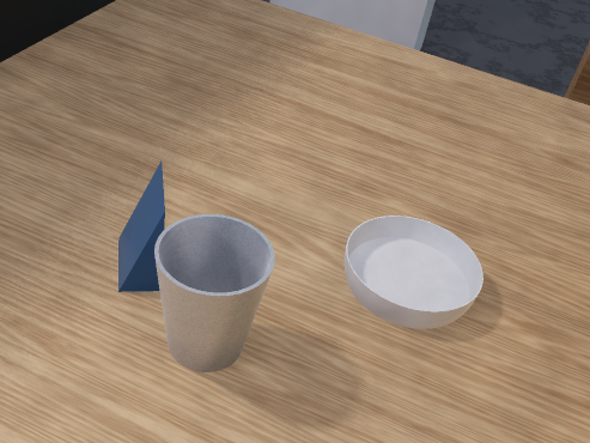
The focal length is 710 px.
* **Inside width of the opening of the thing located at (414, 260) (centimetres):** 12.5 cm
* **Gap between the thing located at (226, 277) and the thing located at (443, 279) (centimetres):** 10.6 cm
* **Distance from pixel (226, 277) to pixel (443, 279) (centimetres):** 21.9 cm
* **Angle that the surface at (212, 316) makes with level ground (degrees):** 82 degrees
